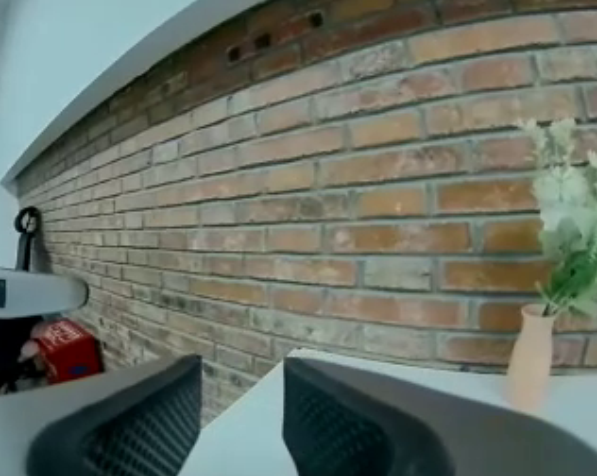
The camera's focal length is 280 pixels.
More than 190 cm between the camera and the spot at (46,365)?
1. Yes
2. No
2
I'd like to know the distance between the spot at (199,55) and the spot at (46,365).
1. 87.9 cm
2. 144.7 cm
2
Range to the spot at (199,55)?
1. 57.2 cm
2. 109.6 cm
1
